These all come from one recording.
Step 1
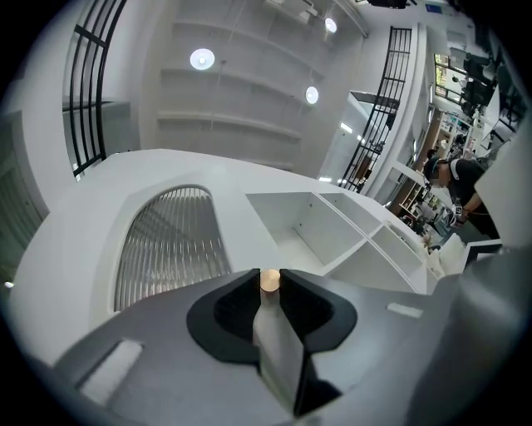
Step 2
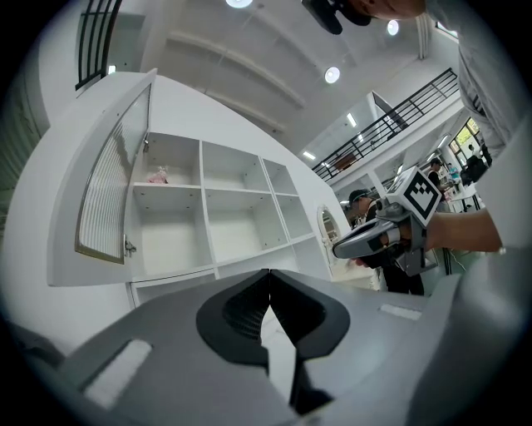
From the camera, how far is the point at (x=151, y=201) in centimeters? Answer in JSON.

{"result_cm": 42}

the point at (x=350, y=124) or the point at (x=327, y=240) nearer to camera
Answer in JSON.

{"result": "point at (x=327, y=240)"}

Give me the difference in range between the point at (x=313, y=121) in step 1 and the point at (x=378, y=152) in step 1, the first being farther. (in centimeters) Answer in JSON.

{"result_cm": 122}

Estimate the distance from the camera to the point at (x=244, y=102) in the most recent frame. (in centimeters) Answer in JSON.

{"result_cm": 339}

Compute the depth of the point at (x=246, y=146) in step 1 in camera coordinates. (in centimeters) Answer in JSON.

{"result_cm": 394}

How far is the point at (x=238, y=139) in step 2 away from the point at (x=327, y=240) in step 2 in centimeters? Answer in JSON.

{"result_cm": 149}

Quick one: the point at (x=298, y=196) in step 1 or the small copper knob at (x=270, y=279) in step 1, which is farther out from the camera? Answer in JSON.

{"result": "point at (x=298, y=196) in step 1"}

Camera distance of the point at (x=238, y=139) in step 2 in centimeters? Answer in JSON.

{"result_cm": 117}

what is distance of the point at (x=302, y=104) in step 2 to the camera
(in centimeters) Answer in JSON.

{"result_cm": 378}

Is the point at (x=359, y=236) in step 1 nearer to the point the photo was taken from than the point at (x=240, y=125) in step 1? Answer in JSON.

{"result": true}

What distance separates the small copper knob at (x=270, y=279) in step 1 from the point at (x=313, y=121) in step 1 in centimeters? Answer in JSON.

{"result_cm": 552}

